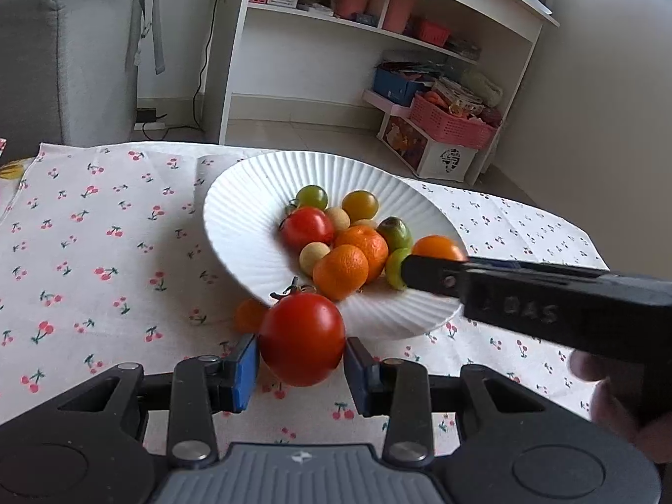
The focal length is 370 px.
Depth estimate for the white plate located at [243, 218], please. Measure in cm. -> Looks like 27.8 cm.
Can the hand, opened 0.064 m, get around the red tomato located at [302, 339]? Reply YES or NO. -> YES
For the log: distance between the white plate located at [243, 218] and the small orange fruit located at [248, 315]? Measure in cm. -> Straight line: 8.6 cm.
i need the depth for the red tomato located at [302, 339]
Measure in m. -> It's roughly 0.140 m from the lens.
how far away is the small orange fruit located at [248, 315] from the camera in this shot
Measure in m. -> 0.225 m.
